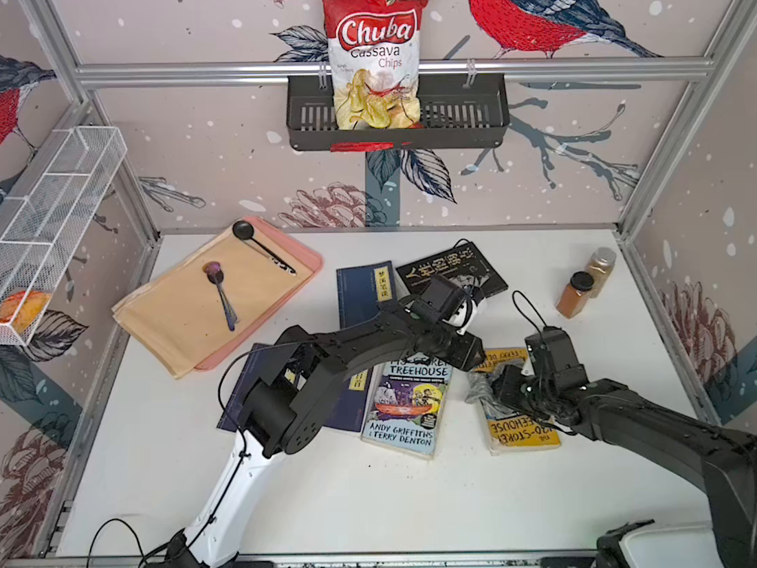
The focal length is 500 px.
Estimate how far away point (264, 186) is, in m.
1.20
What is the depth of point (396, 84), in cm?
85.9
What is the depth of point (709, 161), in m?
0.99
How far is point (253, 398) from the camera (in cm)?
59.7
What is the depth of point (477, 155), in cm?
115.1
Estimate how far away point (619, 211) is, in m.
1.25
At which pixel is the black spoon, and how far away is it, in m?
(243, 230), 1.214 m
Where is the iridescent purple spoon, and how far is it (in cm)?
(214, 272), 113.6 cm
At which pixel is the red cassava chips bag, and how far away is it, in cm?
(377, 58), 83.1 cm
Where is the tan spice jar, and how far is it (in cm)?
(599, 264), 103.0 cm
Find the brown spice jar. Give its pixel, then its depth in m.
(573, 297), 1.017 m
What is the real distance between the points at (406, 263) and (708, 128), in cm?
66.4
